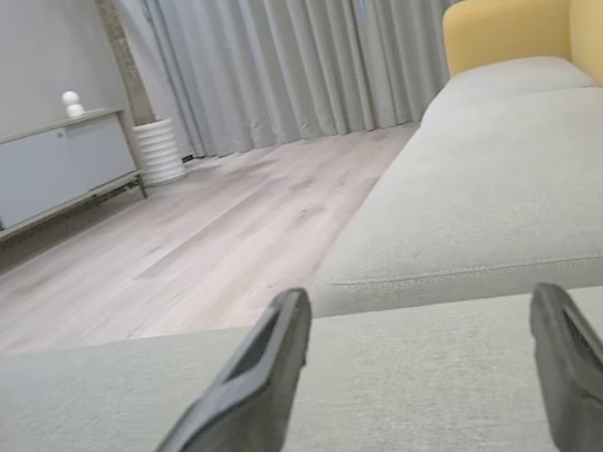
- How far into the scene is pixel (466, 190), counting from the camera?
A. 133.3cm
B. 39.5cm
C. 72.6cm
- C
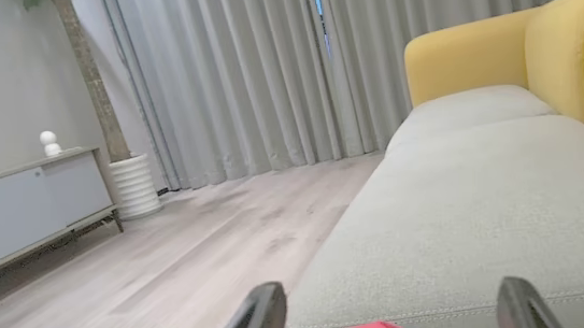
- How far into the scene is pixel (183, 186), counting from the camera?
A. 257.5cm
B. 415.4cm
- B
